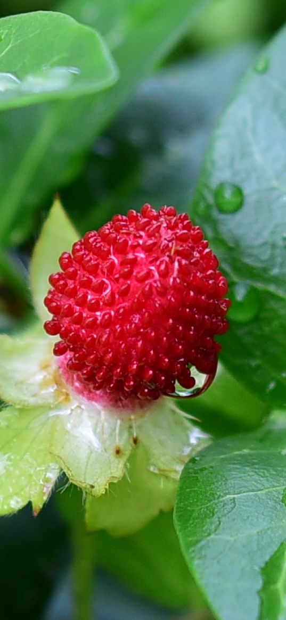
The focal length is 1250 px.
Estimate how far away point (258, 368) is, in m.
0.081
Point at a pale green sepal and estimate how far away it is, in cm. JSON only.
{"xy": [50, 254], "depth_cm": 8.1}
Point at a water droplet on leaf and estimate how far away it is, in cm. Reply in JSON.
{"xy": [49, 79], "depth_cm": 6.5}
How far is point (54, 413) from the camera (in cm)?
7.4
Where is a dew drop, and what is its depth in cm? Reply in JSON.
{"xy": [197, 387], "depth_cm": 7.8}
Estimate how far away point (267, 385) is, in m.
0.081
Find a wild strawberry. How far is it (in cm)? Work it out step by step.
Location: (137, 308)
Endpoints: (96, 399), (180, 215)
Span in pixels = √((180 − 96)² + (399 − 215)²) = 202 px
Physical span ≈ 1.2 cm
Depth = focal length × physical span ÷ span in pixels = 1250 × 1.2 ÷ 202 = 7.4 cm
